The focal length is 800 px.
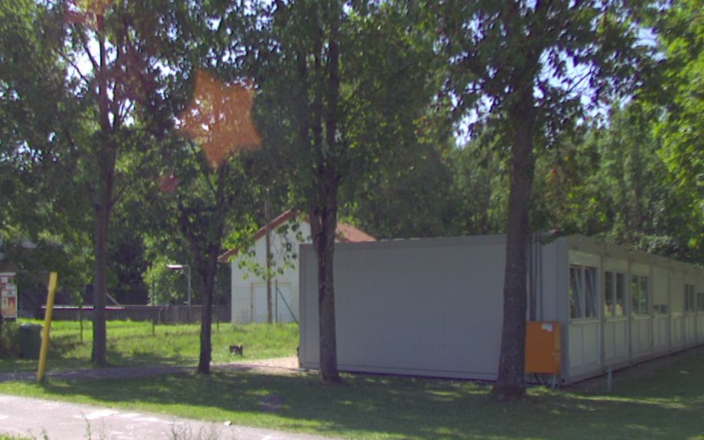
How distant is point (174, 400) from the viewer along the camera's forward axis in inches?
455

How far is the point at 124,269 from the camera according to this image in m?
62.4

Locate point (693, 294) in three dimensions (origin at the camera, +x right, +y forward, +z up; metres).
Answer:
(12.24, 31.74, -2.73)

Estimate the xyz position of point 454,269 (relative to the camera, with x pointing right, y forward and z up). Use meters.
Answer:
(2.08, 17.37, -1.02)

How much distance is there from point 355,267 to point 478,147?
21.1ft

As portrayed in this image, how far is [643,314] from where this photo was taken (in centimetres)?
2292

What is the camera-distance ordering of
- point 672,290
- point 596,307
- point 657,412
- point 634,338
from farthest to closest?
point 672,290 → point 634,338 → point 596,307 → point 657,412

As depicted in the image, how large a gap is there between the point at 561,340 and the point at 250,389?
6025 millimetres

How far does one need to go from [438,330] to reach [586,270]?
324 centimetres

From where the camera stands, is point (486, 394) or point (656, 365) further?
point (656, 365)

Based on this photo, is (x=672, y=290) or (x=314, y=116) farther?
(x=672, y=290)

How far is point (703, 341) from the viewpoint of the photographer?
3293 centimetres

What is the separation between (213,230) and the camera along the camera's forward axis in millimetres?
16457

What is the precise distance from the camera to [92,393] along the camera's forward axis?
12.2 metres

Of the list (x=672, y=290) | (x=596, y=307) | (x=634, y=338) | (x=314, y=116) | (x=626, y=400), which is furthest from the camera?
(x=672, y=290)

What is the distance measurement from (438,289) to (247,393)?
546 cm

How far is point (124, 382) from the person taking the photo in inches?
580

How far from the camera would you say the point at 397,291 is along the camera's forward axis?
58.7 feet

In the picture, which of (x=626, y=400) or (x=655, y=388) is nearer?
(x=626, y=400)

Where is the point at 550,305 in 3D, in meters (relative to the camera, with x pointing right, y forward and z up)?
(3.77, 16.38, -1.64)

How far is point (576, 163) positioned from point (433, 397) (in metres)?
5.25

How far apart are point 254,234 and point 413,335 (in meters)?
4.53

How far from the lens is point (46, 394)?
11503mm
